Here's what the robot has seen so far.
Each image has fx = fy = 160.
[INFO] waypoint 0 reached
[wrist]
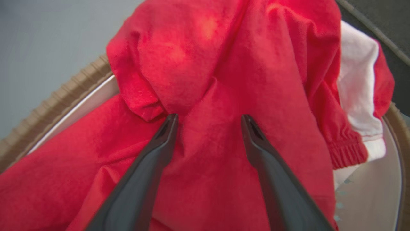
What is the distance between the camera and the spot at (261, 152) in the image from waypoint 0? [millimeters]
Approximately 77 millimeters
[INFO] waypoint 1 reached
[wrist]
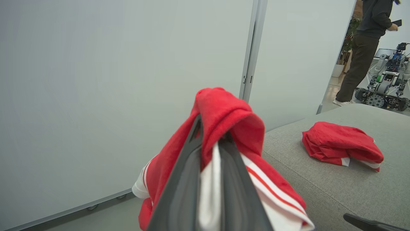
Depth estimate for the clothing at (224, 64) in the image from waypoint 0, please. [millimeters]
Approximately 111 millimeters
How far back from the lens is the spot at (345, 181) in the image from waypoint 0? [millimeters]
Approximately 158 millimeters
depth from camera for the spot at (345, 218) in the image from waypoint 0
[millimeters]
Approximately 140 millimeters
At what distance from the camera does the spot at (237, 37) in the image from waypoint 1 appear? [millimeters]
Approximately 634 millimeters
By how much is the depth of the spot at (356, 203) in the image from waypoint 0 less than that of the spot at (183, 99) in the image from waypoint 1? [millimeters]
455 millimeters
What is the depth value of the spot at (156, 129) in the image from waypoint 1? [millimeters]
Approximately 578 millimeters
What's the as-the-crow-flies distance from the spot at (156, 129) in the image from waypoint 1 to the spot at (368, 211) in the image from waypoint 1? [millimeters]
Approximately 602 millimeters
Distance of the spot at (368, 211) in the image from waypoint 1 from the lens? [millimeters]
Approximately 301 millimeters
